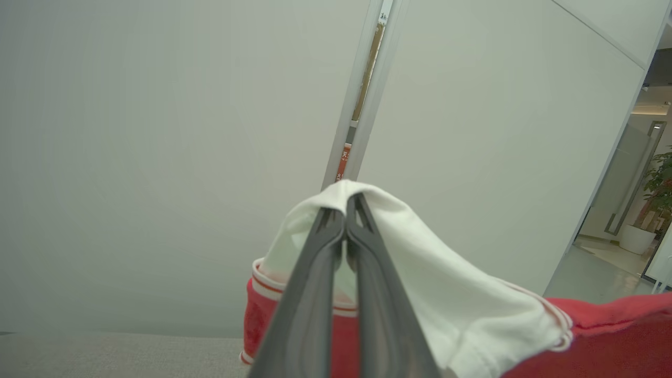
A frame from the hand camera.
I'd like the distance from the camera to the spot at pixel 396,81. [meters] 0.633
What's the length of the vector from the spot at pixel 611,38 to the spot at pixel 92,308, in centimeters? 172.4
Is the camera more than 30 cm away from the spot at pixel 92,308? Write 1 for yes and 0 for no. 1
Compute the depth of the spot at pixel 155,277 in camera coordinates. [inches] 24.2
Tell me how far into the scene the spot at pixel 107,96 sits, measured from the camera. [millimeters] 500
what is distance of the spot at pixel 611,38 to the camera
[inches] 31.4
